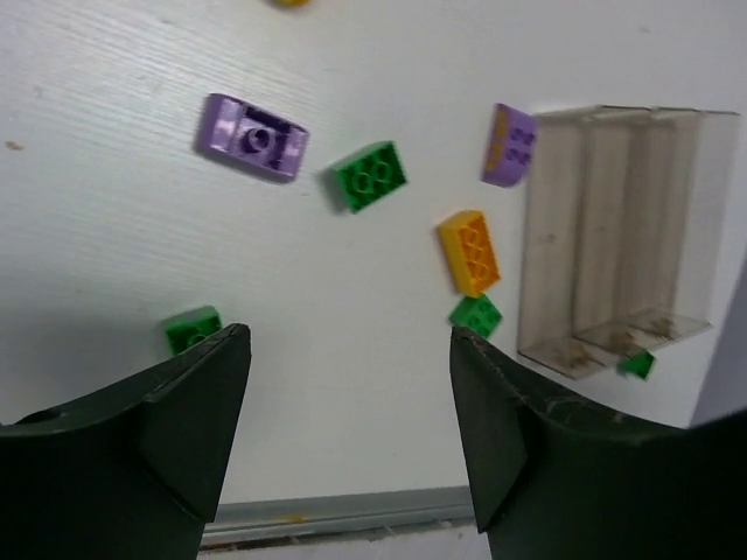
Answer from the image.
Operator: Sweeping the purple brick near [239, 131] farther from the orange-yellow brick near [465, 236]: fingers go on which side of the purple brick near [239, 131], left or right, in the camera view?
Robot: right
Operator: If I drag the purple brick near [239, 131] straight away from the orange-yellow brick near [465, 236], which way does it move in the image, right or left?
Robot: left
